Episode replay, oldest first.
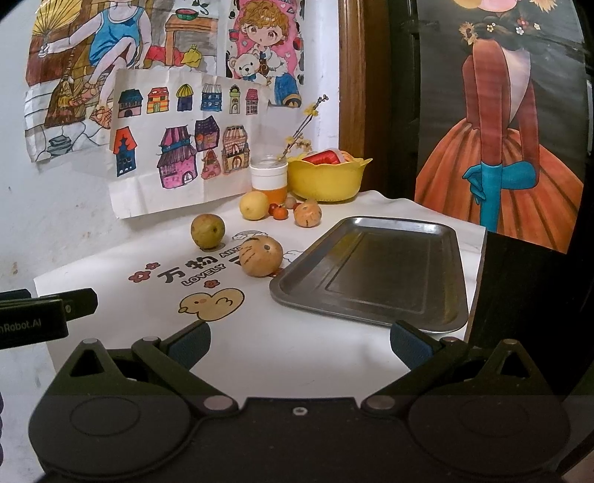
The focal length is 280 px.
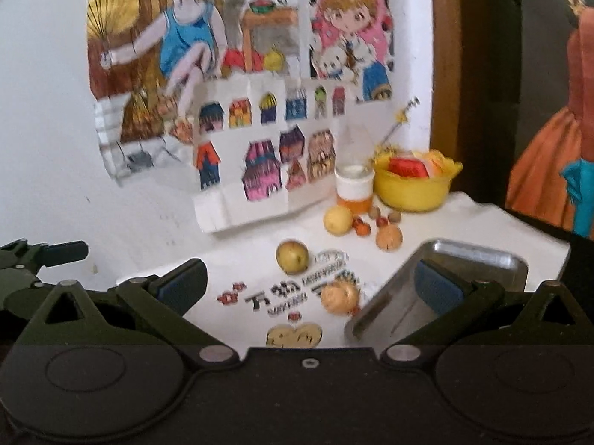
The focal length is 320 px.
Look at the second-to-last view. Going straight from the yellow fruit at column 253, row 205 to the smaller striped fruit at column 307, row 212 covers 11 centimeters.
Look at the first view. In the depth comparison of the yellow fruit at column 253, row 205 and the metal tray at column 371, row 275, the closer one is the metal tray.
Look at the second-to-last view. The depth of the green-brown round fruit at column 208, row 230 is 37 centimeters.
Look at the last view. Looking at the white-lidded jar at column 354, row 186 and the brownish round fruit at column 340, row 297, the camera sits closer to the brownish round fruit.
